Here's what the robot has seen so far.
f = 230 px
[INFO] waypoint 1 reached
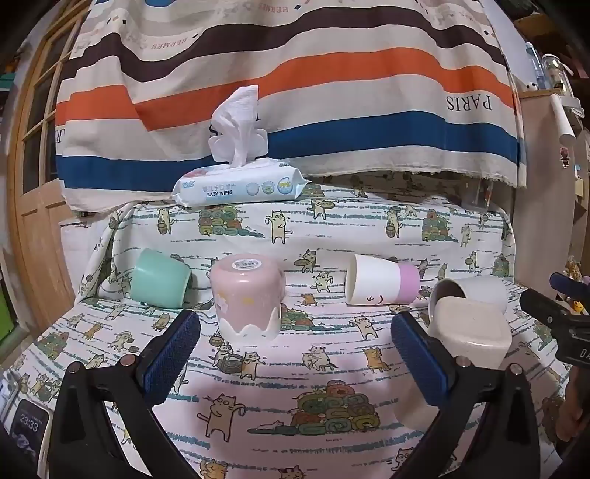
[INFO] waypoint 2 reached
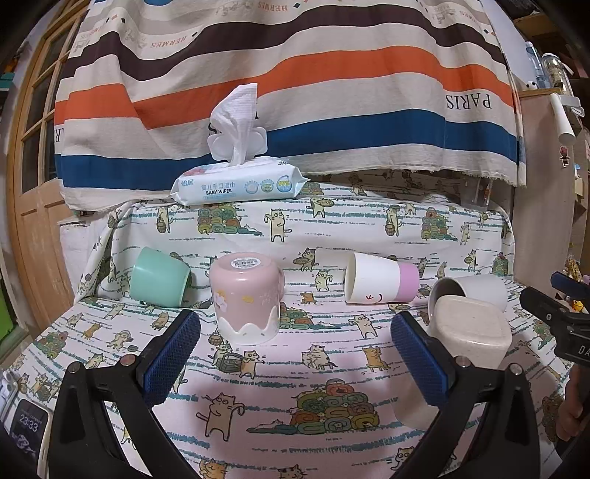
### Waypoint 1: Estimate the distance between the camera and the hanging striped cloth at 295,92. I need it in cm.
35.2

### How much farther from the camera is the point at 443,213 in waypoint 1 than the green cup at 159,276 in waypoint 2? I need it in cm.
7.4

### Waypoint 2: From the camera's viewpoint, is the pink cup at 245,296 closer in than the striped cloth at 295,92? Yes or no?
Yes.

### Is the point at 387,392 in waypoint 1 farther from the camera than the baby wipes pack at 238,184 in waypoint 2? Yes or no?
No.

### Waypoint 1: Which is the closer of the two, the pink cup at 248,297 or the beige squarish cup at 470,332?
beige squarish cup

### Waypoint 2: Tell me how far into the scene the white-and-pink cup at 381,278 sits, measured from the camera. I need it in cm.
30.7

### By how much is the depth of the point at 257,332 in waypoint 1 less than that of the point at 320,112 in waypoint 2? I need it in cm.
11.8

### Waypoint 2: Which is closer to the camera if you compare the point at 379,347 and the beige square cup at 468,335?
beige square cup at 468,335

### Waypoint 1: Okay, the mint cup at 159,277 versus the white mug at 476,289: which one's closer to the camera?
white mug

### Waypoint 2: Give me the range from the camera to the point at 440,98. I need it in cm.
30.7

